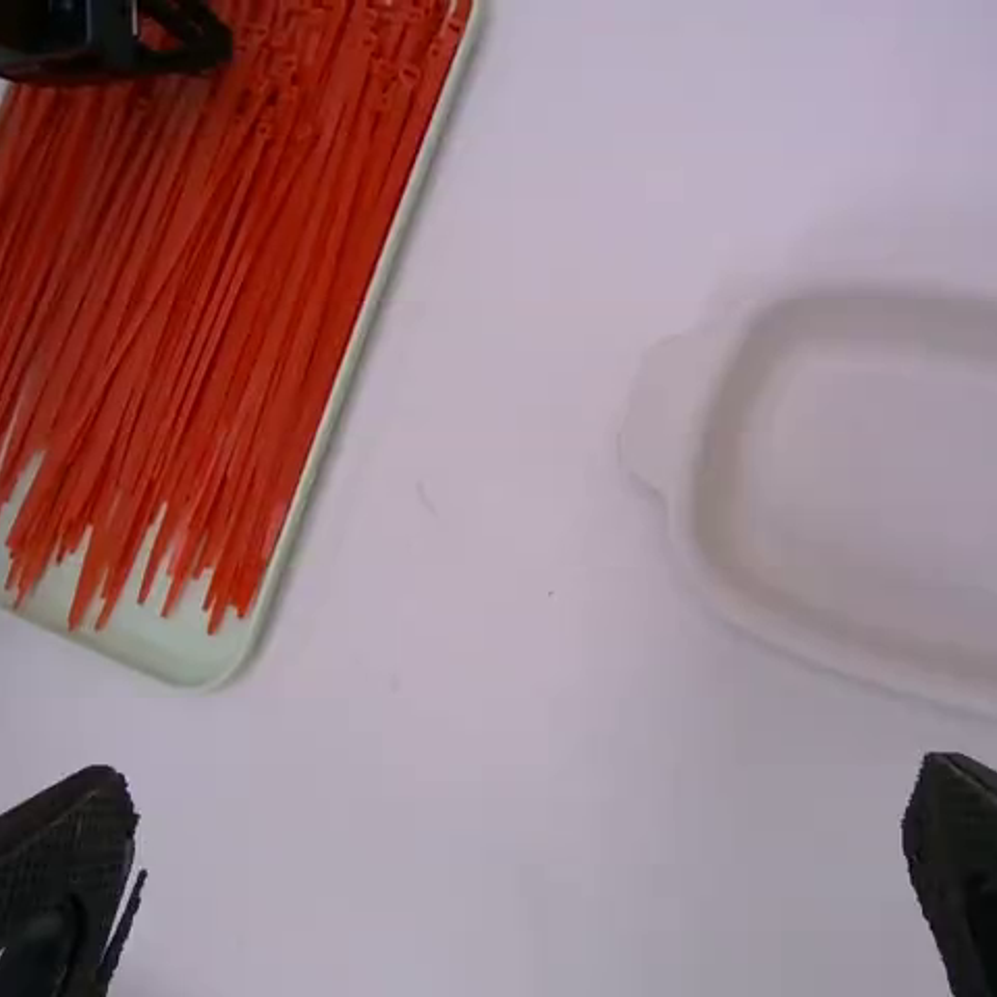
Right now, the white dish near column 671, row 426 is 9.0 inches from the gripper tips.
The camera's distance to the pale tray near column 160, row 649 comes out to 15.3 inches.
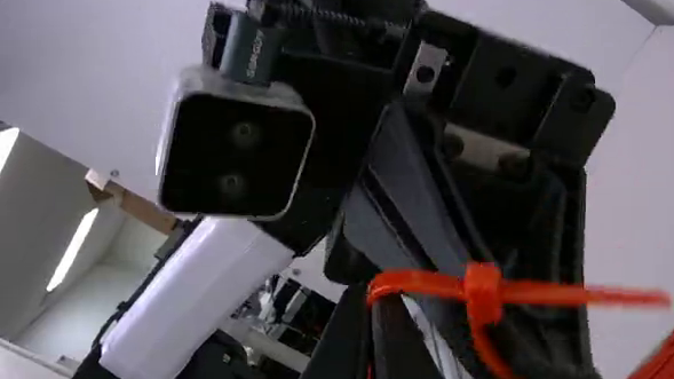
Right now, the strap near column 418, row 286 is 0.5 inches from the gripper tips.
